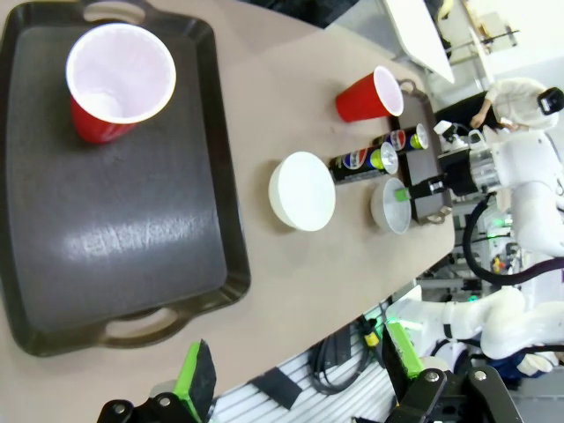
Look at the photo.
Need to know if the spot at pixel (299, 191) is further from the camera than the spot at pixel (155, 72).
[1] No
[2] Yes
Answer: 2
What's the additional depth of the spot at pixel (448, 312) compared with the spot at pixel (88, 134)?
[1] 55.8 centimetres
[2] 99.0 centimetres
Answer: 1
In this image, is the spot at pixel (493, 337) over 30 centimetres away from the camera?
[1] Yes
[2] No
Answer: 1
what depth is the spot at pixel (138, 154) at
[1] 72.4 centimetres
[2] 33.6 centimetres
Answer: 2
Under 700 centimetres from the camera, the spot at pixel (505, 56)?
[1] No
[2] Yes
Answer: 2
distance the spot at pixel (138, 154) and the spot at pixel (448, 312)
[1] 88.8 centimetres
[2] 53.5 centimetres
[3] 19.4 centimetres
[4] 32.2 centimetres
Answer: 1
